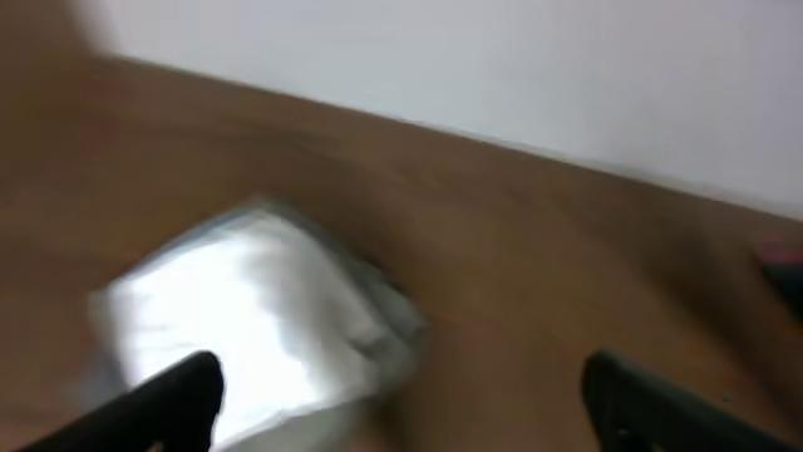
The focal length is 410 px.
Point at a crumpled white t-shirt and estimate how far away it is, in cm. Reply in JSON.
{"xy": [250, 314], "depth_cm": 40.6}
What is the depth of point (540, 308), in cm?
60.0
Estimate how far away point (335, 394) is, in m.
0.420
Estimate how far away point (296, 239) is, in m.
0.459
